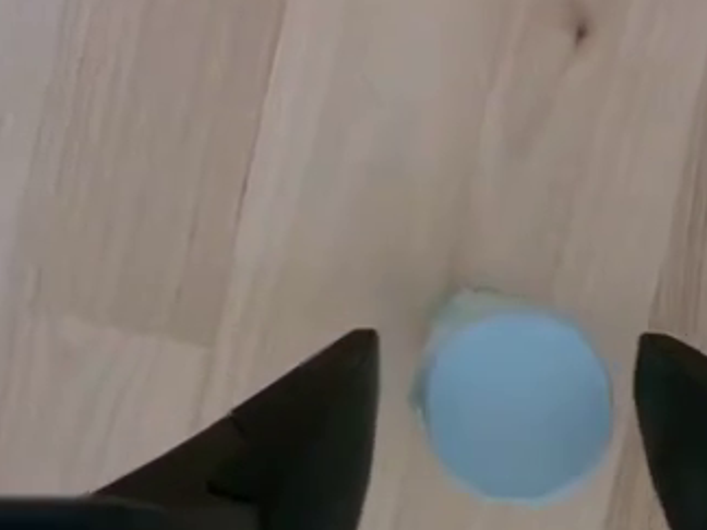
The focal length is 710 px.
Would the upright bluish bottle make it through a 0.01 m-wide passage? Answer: No.
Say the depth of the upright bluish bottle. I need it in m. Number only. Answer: 0.098
